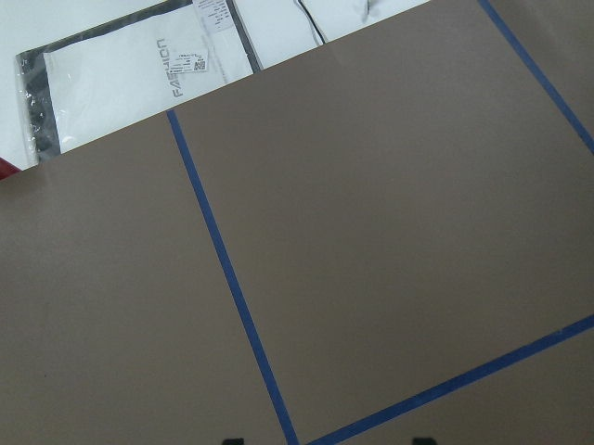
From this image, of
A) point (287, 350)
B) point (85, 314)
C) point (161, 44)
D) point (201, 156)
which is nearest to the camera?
point (287, 350)

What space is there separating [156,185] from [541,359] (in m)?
0.425

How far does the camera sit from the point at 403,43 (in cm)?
51.3

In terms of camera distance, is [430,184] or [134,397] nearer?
[134,397]

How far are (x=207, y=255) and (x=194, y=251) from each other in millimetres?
15

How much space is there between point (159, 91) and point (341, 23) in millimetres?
292

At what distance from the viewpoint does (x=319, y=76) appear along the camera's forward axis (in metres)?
0.509

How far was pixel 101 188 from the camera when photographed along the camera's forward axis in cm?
49.0

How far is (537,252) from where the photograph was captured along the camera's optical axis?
0.421m

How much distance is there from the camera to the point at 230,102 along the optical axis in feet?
1.672

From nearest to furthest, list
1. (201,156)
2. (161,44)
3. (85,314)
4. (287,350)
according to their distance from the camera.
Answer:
1. (287,350)
2. (85,314)
3. (201,156)
4. (161,44)

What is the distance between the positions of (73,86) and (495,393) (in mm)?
693

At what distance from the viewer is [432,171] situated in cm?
45.9

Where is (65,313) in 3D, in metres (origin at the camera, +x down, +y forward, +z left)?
(0.093, 0.449, 0.242)

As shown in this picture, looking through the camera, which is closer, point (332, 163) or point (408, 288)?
point (408, 288)

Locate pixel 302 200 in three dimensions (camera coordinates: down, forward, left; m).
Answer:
(-0.026, 0.463, -0.005)

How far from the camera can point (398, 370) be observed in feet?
1.315

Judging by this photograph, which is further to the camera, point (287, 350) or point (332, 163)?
point (332, 163)

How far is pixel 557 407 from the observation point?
37.8cm

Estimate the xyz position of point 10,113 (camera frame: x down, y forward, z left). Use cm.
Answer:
(-17.1, 65.7, 43.8)

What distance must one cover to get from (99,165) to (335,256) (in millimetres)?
292

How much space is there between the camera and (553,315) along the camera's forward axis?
0.402 meters

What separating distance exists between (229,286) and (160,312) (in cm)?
7.6
